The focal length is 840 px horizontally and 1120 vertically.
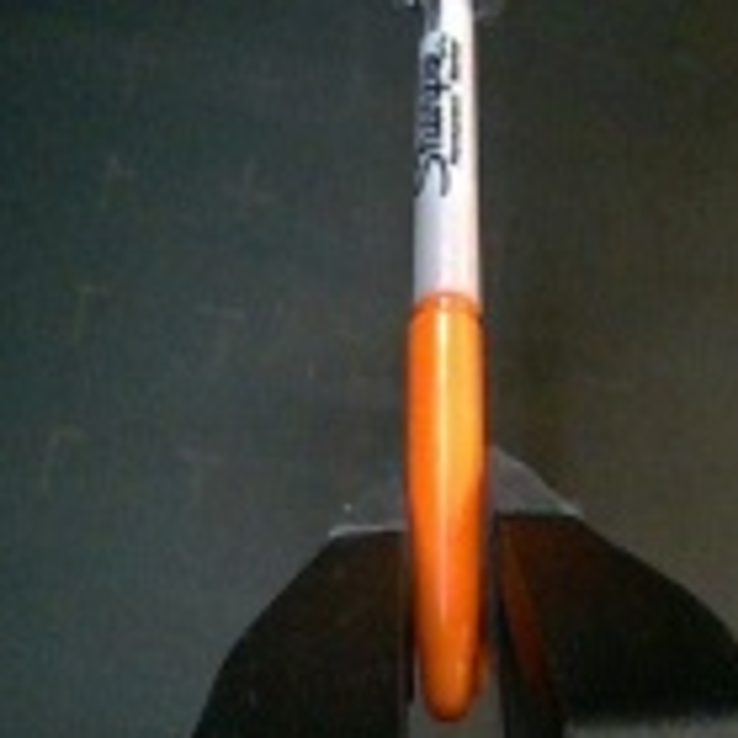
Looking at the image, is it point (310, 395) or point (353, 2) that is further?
point (353, 2)

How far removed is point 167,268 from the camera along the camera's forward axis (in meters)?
0.297

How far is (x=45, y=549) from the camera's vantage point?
26.8 centimetres

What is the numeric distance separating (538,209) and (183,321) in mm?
132

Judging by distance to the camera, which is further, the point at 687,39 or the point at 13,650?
the point at 687,39

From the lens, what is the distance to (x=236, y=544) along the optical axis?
0.881ft

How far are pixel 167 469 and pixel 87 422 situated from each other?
3.0 centimetres

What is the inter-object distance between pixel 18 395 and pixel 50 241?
0.144 ft

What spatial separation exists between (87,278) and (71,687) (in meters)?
0.104

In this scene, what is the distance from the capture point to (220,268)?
297 mm

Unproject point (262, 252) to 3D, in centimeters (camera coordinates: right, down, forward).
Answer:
(-3.7, -3.1, 29.9)

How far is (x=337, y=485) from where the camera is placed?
275mm

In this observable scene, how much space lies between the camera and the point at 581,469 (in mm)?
277

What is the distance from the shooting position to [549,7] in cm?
33.4

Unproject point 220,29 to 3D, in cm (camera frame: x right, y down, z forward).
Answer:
(-5.7, -9.9, 32.7)

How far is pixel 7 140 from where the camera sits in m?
0.311

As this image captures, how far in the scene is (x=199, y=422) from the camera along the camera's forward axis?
280 millimetres

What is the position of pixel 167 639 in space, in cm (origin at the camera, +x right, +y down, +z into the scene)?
(-6.2, 6.3, 26.0)

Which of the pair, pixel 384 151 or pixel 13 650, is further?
pixel 384 151

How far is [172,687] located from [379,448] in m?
0.086

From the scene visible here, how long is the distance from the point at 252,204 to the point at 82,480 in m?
0.093
